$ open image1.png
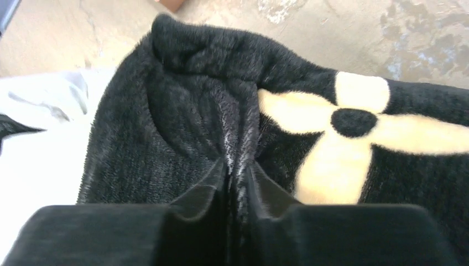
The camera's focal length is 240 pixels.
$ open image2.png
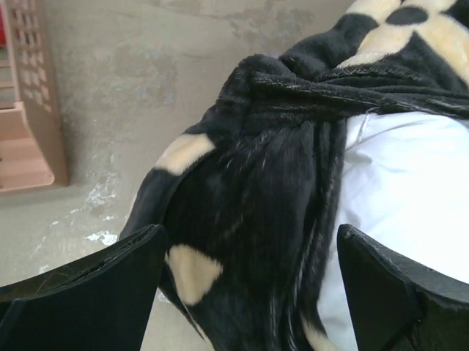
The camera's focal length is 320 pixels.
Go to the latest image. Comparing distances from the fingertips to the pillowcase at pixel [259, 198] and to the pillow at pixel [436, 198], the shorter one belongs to the pillowcase.
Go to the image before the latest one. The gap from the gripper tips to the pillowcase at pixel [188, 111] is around two inches.
